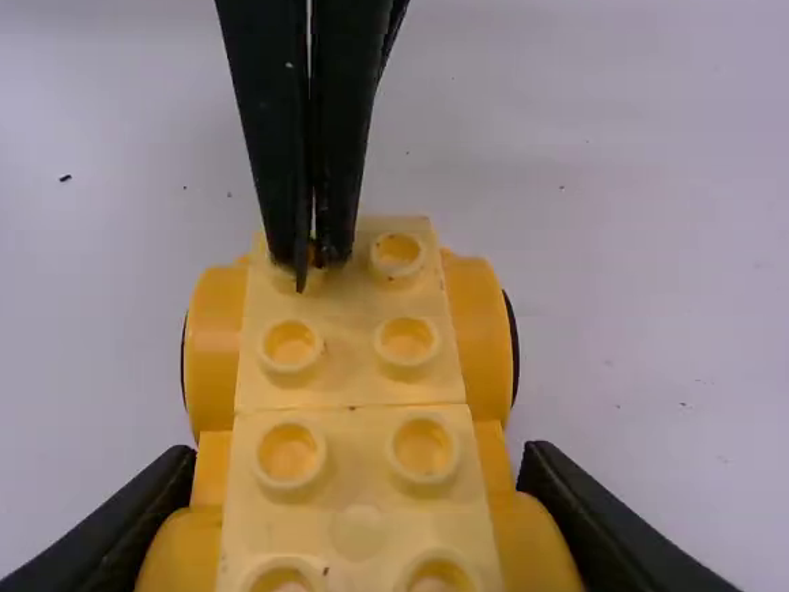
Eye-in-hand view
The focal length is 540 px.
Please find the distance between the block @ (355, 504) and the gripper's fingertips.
0.031 metres.
